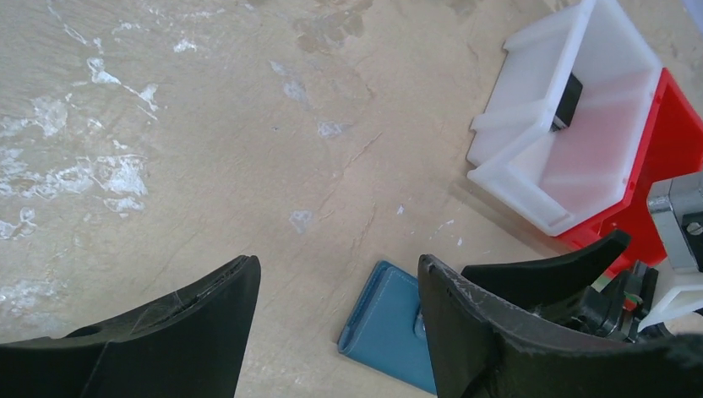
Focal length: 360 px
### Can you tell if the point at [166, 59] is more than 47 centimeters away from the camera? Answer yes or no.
no

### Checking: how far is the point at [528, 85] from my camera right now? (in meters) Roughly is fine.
0.29 meters, roughly.

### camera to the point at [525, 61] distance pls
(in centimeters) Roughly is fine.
About 32 centimeters.

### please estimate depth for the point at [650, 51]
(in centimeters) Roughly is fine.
Maybe 32 centimeters.

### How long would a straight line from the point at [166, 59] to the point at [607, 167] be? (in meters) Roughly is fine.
0.36 meters or so.

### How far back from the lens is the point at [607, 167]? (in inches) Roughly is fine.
Close to 12 inches.

